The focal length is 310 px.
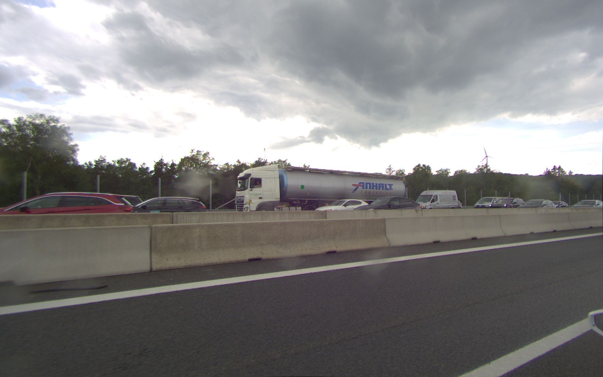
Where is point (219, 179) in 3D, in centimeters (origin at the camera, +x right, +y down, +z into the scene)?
(-1810, -228, 6640)

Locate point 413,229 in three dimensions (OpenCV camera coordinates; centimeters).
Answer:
(334, 113, 942)

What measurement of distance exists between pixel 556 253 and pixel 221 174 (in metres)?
65.7

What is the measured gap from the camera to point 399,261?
7029 millimetres

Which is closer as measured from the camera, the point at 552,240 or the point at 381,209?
the point at 552,240

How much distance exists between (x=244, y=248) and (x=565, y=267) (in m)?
6.72

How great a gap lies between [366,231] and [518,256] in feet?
11.9

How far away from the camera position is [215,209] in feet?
35.2

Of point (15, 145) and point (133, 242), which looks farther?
point (15, 145)

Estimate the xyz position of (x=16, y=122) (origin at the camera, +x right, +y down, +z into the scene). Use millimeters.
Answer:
(-45097, -10277, 48520)

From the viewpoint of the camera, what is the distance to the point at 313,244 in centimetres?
747

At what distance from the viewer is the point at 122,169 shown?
71399 mm

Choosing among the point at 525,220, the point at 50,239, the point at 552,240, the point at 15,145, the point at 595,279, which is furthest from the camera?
the point at 15,145

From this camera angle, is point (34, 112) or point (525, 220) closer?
point (525, 220)

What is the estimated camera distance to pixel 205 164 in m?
65.6

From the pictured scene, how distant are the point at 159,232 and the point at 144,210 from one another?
4406mm

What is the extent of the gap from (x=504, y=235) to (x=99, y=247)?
12.5m

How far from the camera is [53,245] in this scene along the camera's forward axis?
5.05 meters

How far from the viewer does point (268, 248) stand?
682 centimetres

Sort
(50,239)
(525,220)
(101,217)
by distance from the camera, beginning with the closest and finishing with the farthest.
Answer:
1. (50,239)
2. (101,217)
3. (525,220)

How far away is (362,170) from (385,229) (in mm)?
18871

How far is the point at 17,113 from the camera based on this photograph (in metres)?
50.4

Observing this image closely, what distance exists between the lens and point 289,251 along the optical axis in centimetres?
707
